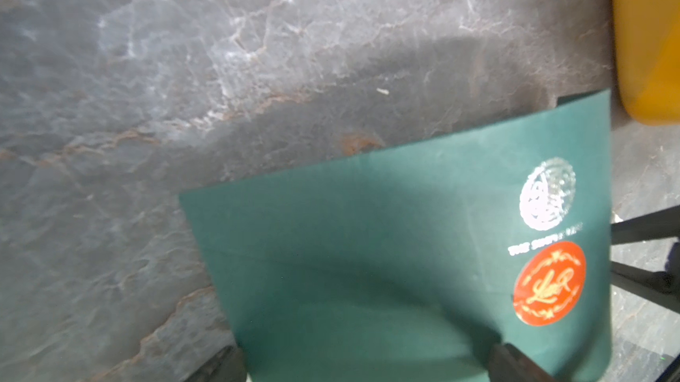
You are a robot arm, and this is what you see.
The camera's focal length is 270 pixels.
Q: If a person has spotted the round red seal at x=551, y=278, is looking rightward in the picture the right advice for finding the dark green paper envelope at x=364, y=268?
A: no
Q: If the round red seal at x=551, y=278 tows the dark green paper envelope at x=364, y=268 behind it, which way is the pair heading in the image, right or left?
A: right
